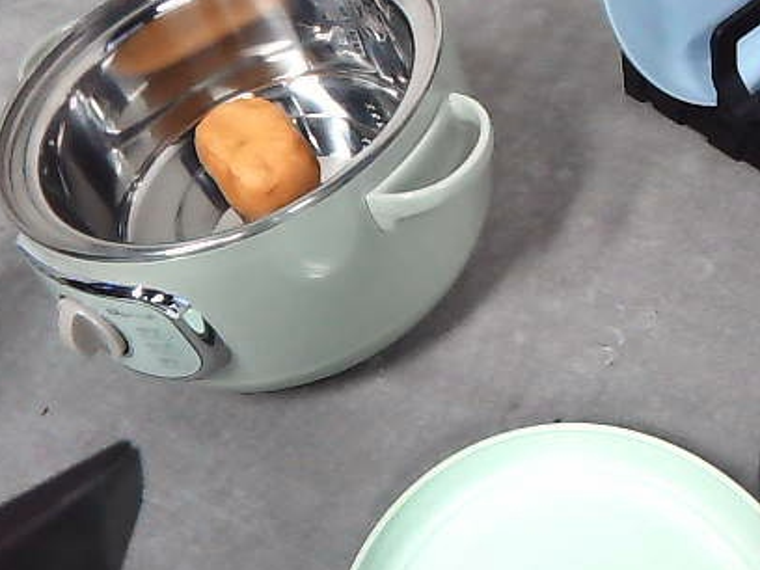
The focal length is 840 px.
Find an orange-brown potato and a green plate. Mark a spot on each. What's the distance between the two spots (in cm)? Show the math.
Orange-brown potato: at (254, 153), depth: about 44.3 cm
Green plate: at (572, 569), depth: about 36.5 cm
Difference in the image plane: about 24.6 cm
Depth difference = 44.3 - 36.5 = 7.8 cm
Distance = sqrt(difference in the image plane^2 + depth difference^2) = sqrt(24.6^2 + 7.8^2) = 25.8 cm
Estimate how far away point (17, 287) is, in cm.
56.2
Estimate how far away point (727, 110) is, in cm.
48.1
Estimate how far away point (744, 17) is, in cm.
45.6
